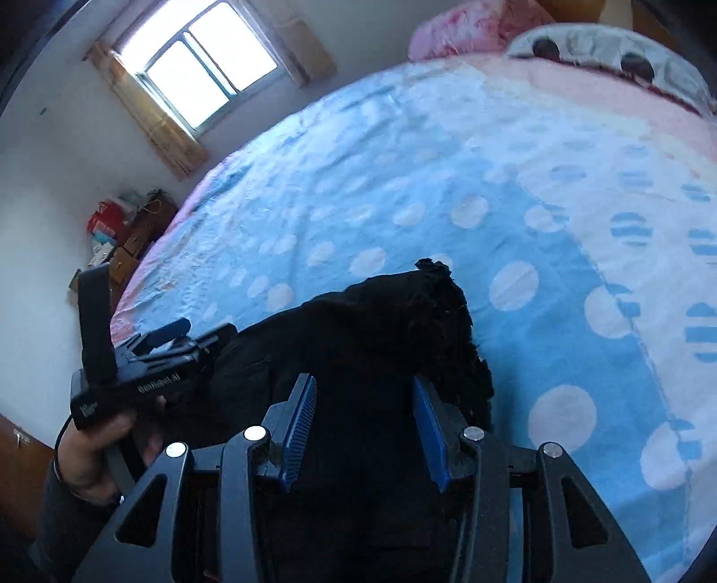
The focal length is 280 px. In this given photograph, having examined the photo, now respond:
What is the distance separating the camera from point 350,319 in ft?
0.432

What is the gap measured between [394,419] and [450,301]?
5.7 cm

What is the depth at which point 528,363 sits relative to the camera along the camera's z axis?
0.354 ft

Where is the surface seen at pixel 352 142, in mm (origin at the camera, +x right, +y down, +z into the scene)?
(-16, -276, 399)

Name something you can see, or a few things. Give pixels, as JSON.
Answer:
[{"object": "pink pillow", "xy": [456, 32]}, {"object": "white pillow", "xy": [604, 45]}]

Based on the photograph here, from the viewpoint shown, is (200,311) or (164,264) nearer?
(200,311)

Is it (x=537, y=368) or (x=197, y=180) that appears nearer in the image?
(x=537, y=368)

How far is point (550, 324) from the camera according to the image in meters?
0.108

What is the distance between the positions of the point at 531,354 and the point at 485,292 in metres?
0.046

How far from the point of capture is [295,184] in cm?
40.3

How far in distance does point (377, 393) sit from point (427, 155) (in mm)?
276

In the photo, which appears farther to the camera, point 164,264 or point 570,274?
point 164,264

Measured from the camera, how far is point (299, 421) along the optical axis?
3.36 inches

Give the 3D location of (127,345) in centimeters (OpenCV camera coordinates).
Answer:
(-23.6, 3.7, 20.2)

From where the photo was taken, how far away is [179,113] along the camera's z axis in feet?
5.132

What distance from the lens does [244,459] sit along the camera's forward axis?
0.062 m

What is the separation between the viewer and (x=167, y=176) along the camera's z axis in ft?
6.198

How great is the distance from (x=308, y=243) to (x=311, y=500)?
0.234 meters
